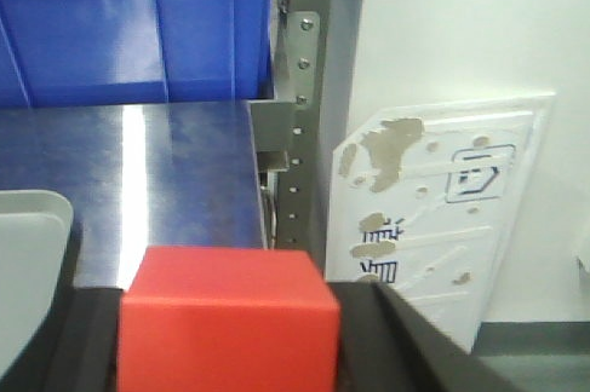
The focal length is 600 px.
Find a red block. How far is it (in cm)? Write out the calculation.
Location: (224, 364)
Edge pixels: (116, 359), (338, 359)
Size in pixels = 338 - 116 = 222 px
True size: about 3.3 cm
Distance from the camera = focal length * true size / size in pixels = 600 * 3.3 / 222 = 8.9 cm
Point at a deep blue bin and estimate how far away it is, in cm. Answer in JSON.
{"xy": [89, 1], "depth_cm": 50.9}
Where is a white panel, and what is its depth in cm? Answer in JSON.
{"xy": [440, 206], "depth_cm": 95.8}
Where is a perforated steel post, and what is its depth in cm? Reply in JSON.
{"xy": [302, 74], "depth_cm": 73.0}
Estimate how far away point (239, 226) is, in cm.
44.3
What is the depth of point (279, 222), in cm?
87.9
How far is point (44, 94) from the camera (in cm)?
58.0
